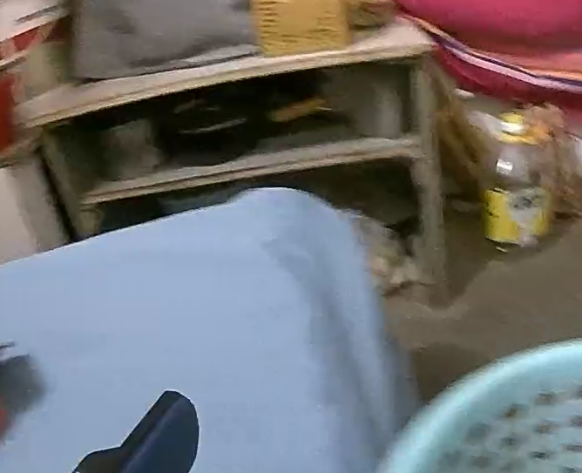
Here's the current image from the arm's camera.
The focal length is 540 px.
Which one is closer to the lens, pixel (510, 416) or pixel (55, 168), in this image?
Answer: pixel (510, 416)
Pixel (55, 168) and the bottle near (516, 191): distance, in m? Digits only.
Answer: 0.988
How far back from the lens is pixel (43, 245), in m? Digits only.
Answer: 1.019
